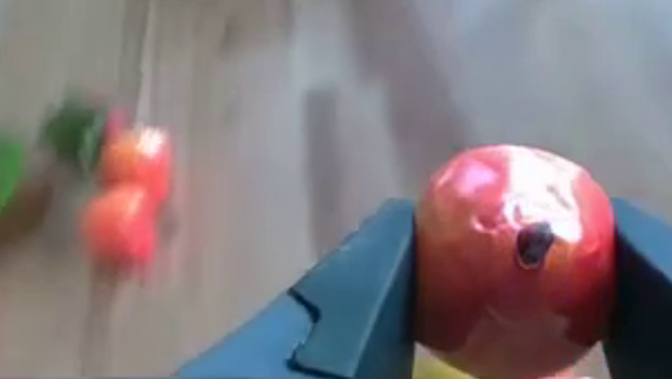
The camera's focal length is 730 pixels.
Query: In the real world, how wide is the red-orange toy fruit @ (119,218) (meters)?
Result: ~0.029 m.
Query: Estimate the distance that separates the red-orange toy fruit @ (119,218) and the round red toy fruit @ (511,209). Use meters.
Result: ~0.273 m.
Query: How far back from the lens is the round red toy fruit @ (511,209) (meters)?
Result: ~0.089 m.
